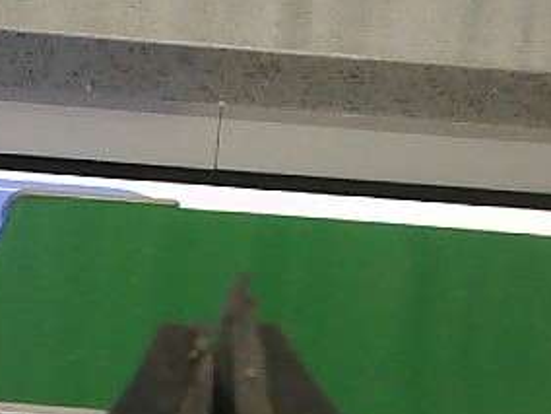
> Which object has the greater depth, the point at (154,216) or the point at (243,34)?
The point at (243,34) is further.
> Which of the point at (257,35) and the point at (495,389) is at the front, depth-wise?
The closer one is the point at (495,389).
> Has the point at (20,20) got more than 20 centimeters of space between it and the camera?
yes
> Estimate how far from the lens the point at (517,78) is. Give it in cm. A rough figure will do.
Close to 60 centimeters.
